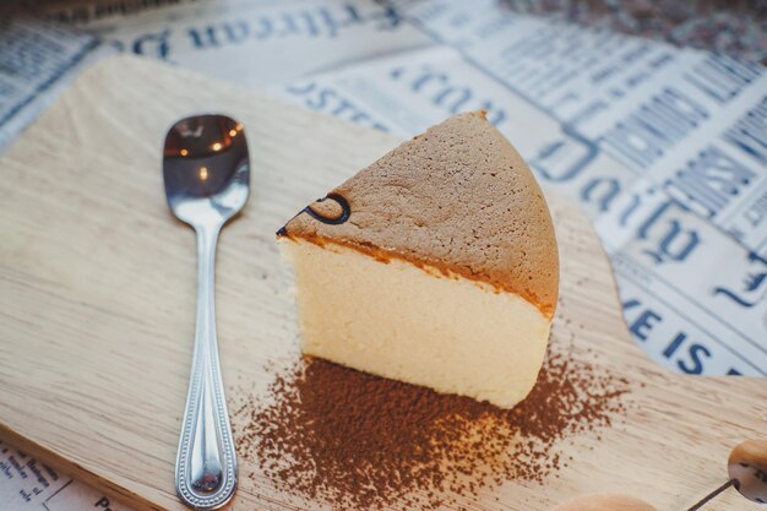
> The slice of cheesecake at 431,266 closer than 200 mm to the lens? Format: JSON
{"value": false}
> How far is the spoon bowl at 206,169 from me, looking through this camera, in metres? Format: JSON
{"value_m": 0.423}
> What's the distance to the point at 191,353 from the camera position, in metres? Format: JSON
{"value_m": 0.380}
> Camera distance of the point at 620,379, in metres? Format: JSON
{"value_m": 0.376}
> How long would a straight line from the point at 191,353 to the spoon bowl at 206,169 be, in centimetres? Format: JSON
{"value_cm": 7.7}
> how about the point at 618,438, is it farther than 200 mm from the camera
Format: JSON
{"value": true}
